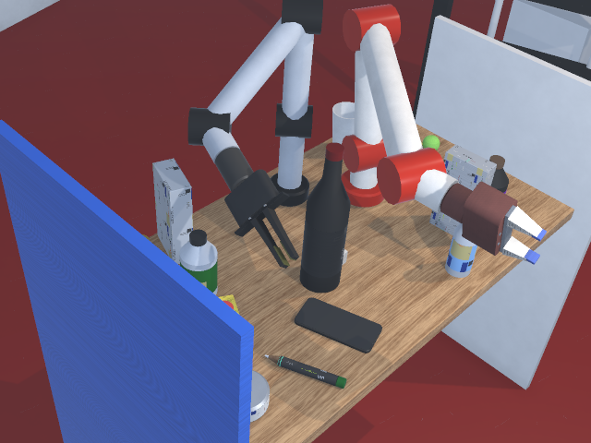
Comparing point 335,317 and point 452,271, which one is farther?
point 452,271

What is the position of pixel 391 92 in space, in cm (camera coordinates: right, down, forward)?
(16.2, -21.9, 130.2)

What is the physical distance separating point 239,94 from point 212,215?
0.327m

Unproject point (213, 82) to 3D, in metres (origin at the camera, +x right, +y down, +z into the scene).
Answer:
(-0.366, -0.623, 3.439)

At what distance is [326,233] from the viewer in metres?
1.320

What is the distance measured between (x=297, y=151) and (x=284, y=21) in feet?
0.956

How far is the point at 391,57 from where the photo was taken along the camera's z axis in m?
1.359

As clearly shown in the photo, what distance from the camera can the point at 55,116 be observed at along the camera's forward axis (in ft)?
10.353

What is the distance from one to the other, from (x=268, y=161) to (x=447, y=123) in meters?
1.124

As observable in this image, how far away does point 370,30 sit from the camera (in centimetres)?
140.1

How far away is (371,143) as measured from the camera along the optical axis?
153.6 centimetres

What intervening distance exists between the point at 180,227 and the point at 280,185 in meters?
0.280

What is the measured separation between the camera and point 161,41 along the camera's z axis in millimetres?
3700

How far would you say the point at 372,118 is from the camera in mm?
1509

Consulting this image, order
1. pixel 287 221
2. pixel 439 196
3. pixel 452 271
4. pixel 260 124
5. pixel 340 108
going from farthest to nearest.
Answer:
pixel 260 124 → pixel 340 108 → pixel 287 221 → pixel 452 271 → pixel 439 196

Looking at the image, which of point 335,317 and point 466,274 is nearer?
point 335,317

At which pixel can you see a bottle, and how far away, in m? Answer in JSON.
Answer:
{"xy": [460, 255], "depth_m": 1.434}

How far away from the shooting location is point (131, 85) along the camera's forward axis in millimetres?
3377
